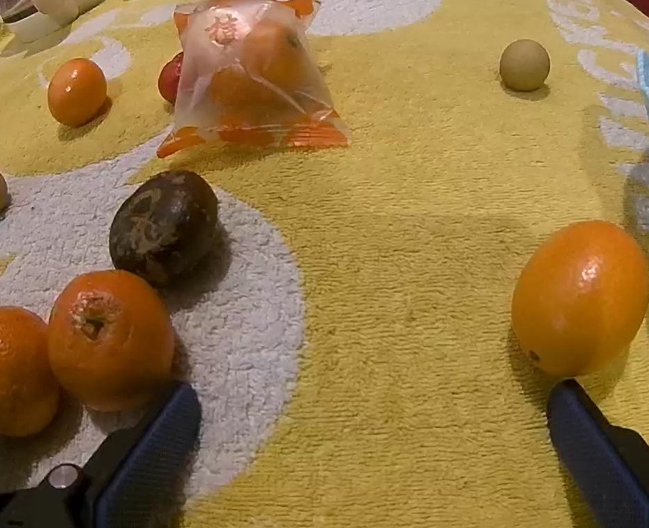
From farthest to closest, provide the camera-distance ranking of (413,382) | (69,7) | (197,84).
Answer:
(69,7)
(197,84)
(413,382)

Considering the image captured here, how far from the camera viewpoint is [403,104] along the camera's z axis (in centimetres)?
18.3

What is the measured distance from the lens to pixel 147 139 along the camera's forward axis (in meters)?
0.19

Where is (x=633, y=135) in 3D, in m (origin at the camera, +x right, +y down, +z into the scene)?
(0.148, -0.063, 0.162)

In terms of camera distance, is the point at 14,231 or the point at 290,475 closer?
the point at 290,475

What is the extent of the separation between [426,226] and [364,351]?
5.0 centimetres

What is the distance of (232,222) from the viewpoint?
0.15 m

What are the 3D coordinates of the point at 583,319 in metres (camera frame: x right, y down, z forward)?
(0.060, 0.013, 0.087)

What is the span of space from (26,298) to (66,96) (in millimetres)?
115

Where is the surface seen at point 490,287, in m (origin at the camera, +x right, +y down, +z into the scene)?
(0.051, 0.007, 0.125)

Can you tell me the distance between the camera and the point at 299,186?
158 mm

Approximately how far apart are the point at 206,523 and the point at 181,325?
6.1 centimetres

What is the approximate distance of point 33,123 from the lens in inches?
8.79

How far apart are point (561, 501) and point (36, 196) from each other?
244mm

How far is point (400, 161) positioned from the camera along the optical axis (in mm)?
161

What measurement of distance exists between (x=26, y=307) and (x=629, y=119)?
28.9 centimetres

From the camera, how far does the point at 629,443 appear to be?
0.07 m

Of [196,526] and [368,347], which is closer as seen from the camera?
[196,526]

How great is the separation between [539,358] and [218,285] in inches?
3.88

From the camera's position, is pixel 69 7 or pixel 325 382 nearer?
pixel 325 382

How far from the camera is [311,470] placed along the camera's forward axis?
10.0cm

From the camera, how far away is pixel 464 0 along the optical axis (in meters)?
0.25

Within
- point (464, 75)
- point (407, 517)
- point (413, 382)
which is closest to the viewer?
point (407, 517)
